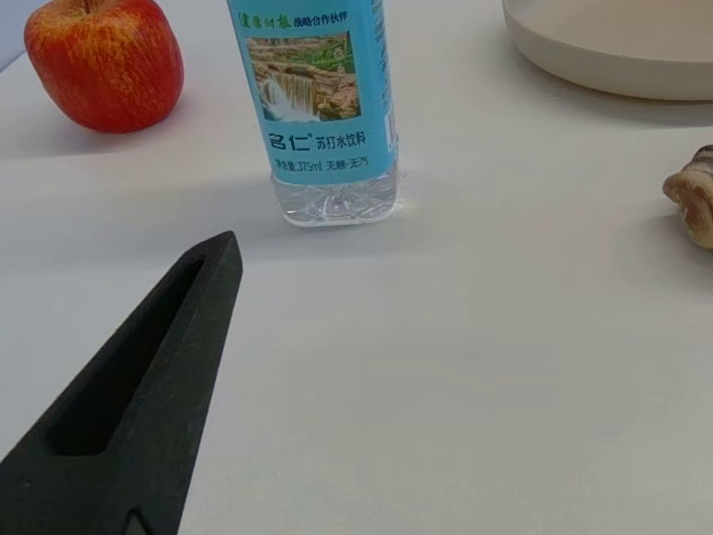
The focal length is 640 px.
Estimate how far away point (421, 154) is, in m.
0.343
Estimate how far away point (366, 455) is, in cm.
20.4
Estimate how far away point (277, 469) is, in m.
0.202
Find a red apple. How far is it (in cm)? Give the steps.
Location: (106, 56)
Edge pixels: (45, 91), (169, 27)
Size in pixels = √((169 − 45)² + (91 − 27)²) = 140 px
Physical size ≈ 7.6 cm
Depth = focal length × physical size ÷ size in pixels = 640 × 7.6 ÷ 140 = 34.7 cm
